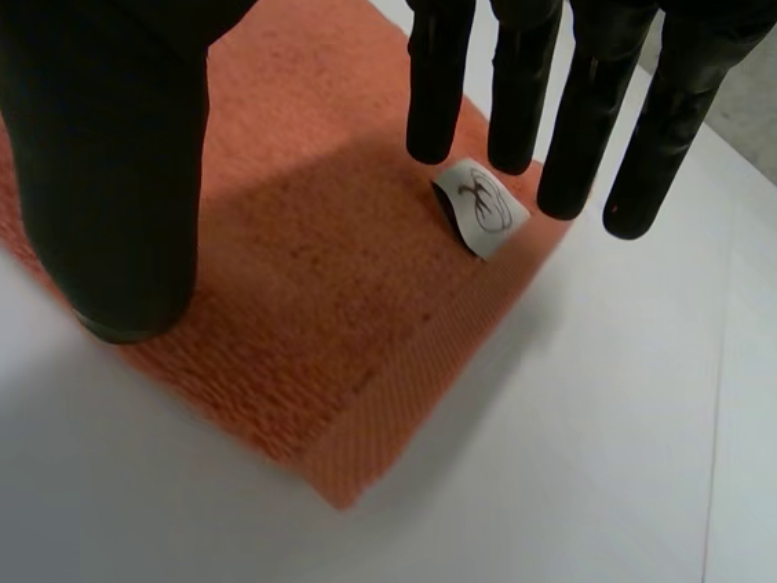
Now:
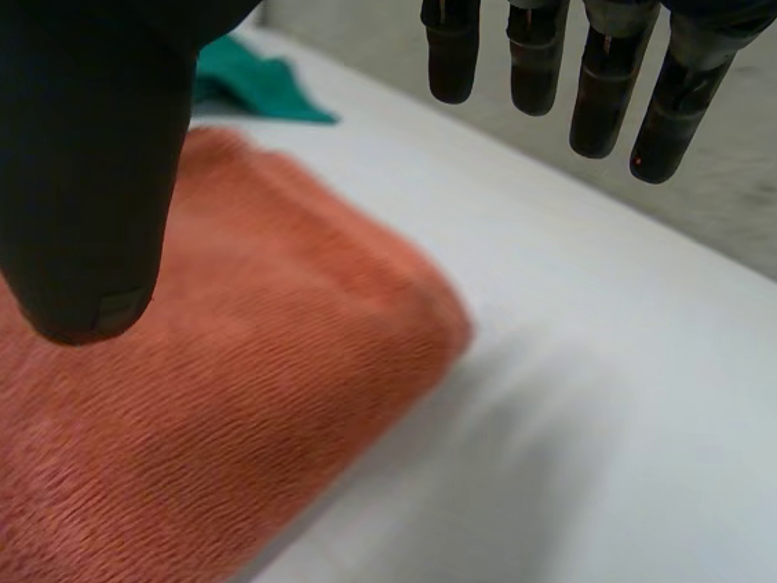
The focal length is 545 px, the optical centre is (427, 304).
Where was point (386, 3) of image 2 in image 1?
out of view
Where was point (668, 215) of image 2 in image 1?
out of view
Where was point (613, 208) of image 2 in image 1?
out of view
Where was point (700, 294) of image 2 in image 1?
out of view
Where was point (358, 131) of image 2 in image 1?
out of view
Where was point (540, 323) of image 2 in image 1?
out of view
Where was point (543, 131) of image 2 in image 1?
out of view
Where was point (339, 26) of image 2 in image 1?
out of view
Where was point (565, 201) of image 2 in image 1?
out of view
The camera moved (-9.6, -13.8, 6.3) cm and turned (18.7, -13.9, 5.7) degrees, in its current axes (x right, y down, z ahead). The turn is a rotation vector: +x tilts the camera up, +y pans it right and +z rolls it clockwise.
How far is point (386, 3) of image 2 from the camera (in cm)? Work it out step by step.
In image 1: out of view, so can't triangulate
Depth ~ 73.8 cm
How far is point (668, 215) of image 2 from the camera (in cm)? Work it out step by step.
In image 1: out of view, so can't triangulate
Depth ~ 60.1 cm
